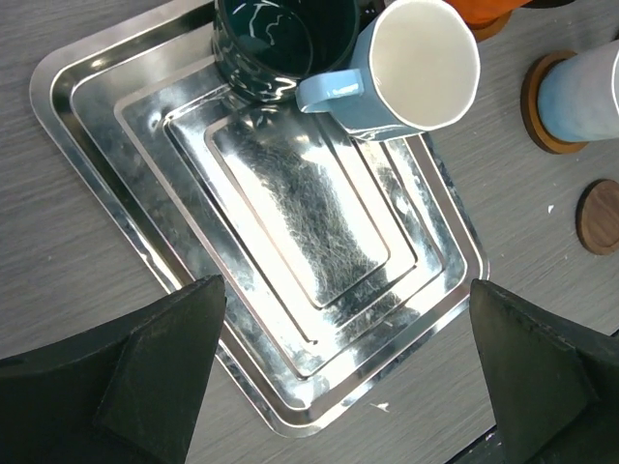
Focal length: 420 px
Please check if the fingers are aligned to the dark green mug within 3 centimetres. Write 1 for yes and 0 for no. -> 0
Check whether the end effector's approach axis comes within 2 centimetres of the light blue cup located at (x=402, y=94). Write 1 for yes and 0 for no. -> 0
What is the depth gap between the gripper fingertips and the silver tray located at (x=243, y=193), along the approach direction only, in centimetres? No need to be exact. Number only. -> 16
